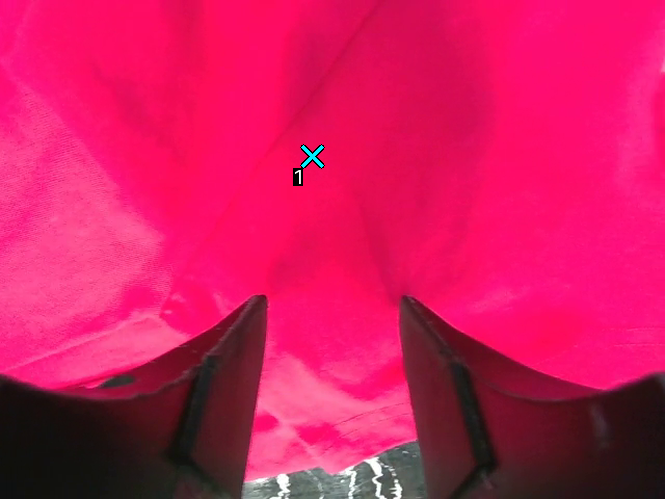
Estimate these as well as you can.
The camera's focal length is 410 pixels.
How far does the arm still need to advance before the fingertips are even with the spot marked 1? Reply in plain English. Roughly 2.7 cm ahead of the tips.
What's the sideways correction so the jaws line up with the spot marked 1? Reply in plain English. Maybe 0.6 cm to the left.
